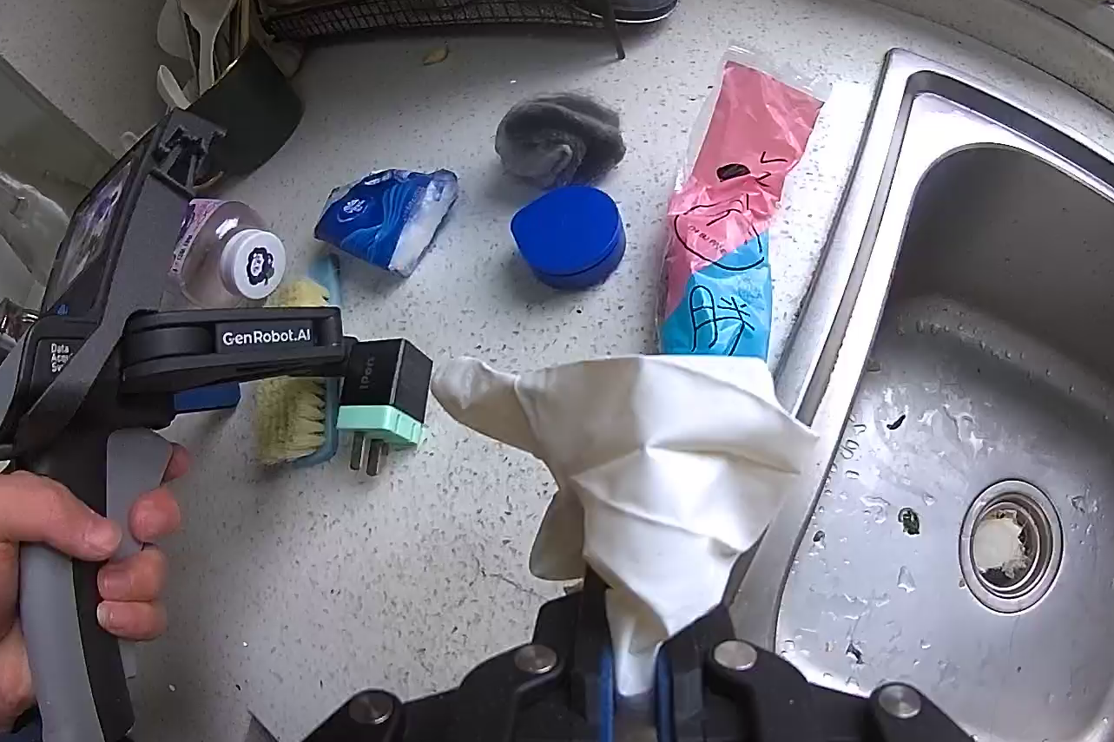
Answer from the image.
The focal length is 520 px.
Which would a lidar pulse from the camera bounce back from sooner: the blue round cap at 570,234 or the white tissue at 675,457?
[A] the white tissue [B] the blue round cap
[A] the white tissue

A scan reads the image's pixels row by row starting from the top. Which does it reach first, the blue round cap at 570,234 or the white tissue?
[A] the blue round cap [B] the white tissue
[A] the blue round cap

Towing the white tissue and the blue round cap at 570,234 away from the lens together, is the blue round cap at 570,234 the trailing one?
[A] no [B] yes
[A] no

